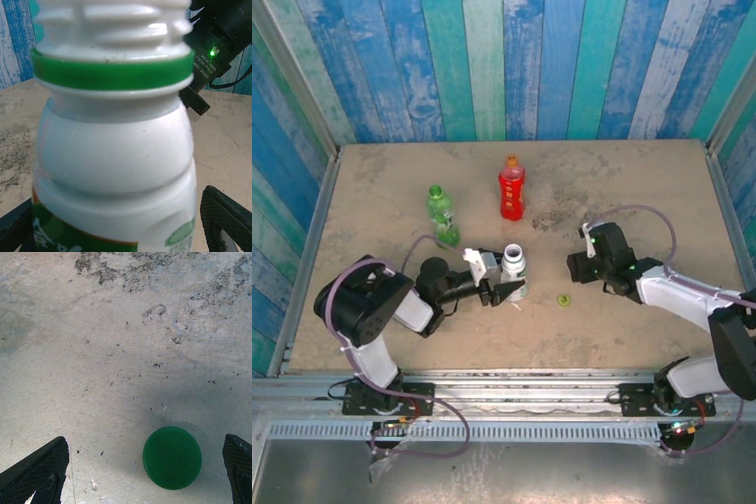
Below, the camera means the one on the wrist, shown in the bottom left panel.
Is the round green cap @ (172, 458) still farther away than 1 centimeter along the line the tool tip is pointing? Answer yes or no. Yes.
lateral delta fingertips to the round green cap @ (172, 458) 0.7 inches to the right.
